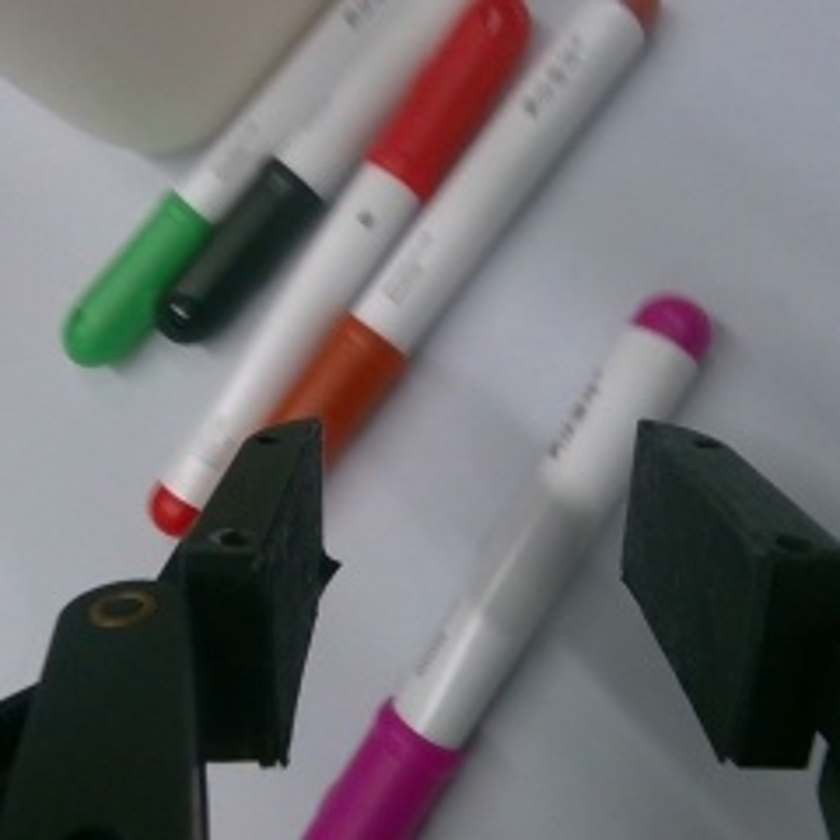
If the box drawn around the green-capped marker @ column 110, row 320 is expanded until it covers the magenta-capped marker @ column 390, row 785 too, which vertical edge of the box stays where it was, the right or left one? Answer: Left.
Listing them right to left as the camera sees them, which should I name first, the green-capped marker @ column 110, row 320 or the magenta-capped marker @ column 390, row 785? Answer: The magenta-capped marker.
If the items were numbered upward starting from the bottom of the picture, which of the magenta-capped marker @ column 390, row 785 or the green-capped marker @ column 110, row 320 gets the smaller number? Answer: The magenta-capped marker.
